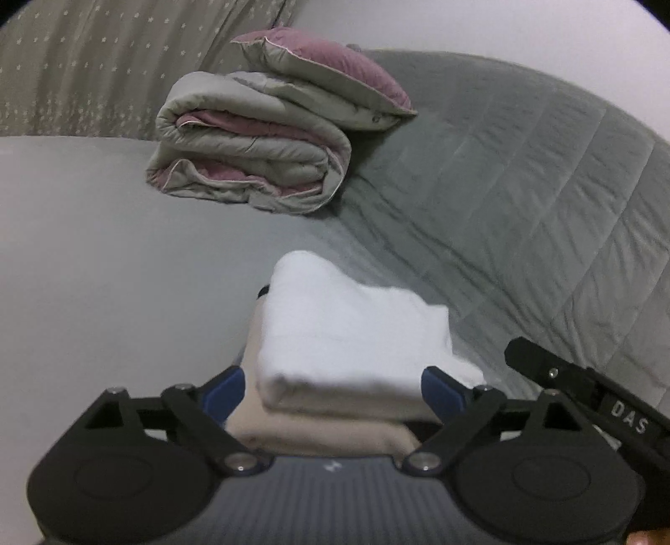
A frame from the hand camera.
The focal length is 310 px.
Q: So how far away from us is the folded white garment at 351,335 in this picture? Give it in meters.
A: 0.248
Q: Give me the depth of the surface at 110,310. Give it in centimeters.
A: 31.0
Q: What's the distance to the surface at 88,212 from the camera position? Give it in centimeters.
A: 43.4
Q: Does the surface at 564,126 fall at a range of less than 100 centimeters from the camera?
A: Yes
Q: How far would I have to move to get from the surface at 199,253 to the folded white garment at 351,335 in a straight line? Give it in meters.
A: 0.345
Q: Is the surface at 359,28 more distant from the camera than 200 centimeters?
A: No
